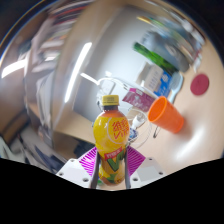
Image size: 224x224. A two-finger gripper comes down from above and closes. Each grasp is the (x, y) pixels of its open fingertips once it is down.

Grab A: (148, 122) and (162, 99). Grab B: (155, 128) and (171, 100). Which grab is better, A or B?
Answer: B

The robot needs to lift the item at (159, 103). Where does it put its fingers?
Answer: [[154, 127], [172, 100]]

